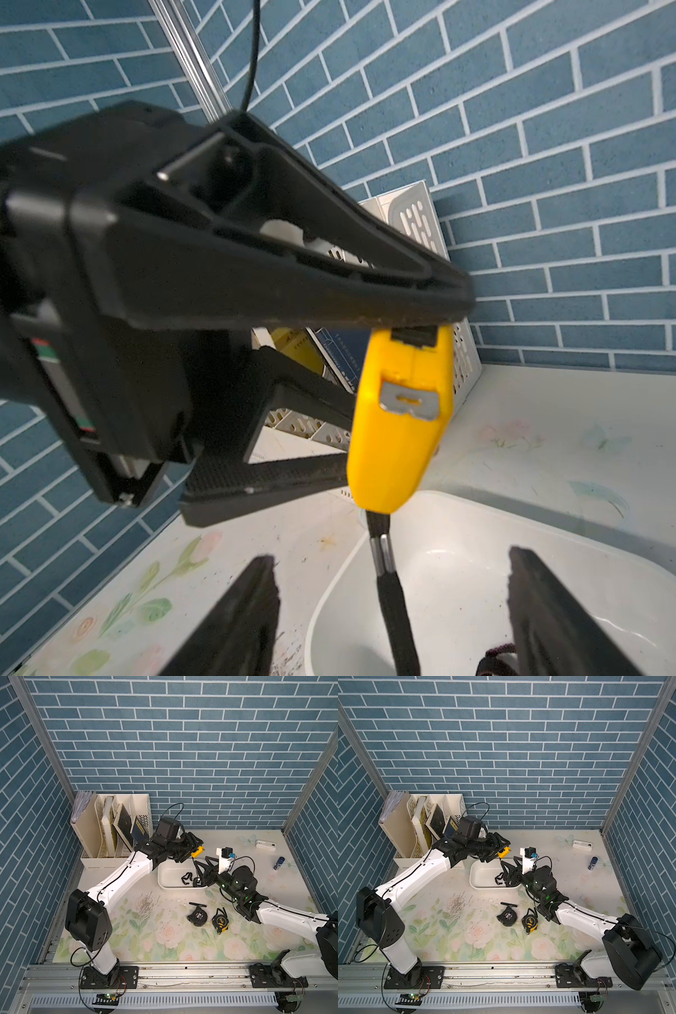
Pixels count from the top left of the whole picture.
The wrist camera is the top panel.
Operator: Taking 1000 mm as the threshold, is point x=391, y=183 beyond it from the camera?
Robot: No
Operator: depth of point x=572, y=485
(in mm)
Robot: 350
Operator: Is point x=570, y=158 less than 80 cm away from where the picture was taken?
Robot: Yes
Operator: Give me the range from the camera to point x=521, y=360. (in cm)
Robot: 56.8
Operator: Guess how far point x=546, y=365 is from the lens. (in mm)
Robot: 539
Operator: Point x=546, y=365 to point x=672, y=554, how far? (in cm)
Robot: 30.6
